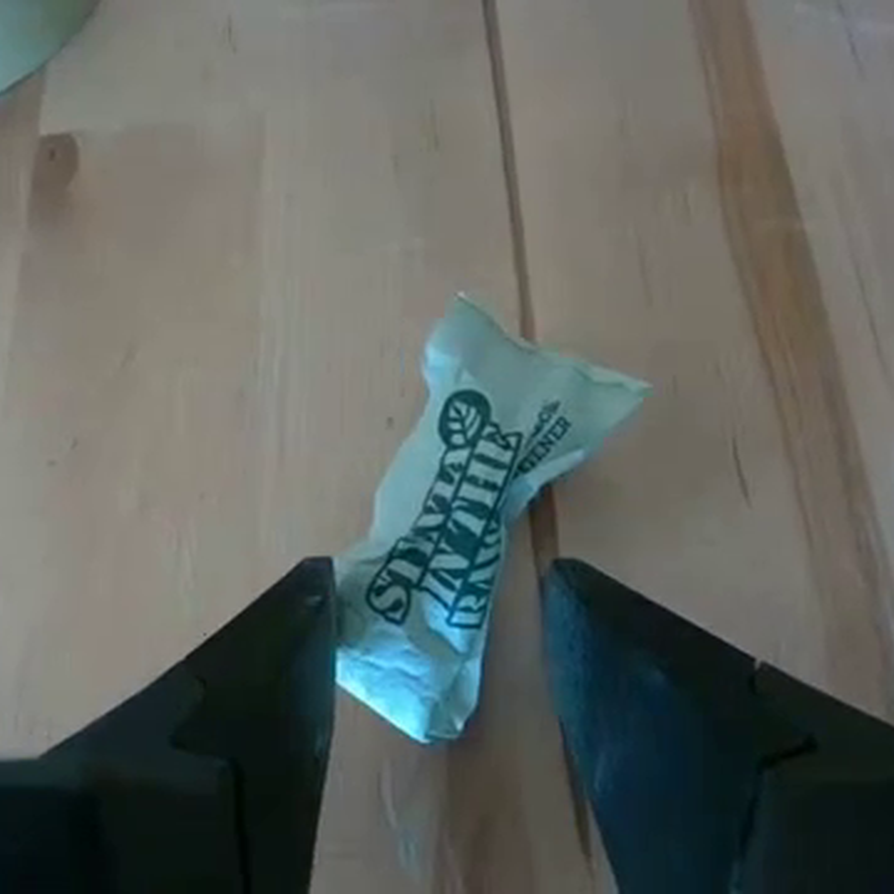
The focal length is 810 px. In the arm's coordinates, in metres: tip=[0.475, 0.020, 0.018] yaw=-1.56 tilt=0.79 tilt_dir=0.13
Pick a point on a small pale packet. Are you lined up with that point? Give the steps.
Small pale packet: at (527, 406)
Going straight down, the gripper lands at: (446, 594)
Error right in the image ≈ 0.011 m
Error up in the image ≈ 0.022 m
Image right, in the arm's axes = (cos(yaw), sin(yaw)) = (cos(-1.56), sin(-1.56)) = (0.011, -1.000)
Image up, in the arm's axes = (-sin(yaw), cos(yaw)) = (1.000, 0.011)
Move = error right × image right + error up × image up = 0.011 × (0.011, -1.000) + 0.022 × (1.000, 0.011) = (0.022, -0.011) m
New position = tip + move = (0.475, 0.020) + (0.022, -0.011) = (0.497, 0.009) m
Length of the move = √(0.022² + (-0.011)²) = 0.025 m
Lined up (within 0.02 m)? 0.025 ≥ 0.02, so no
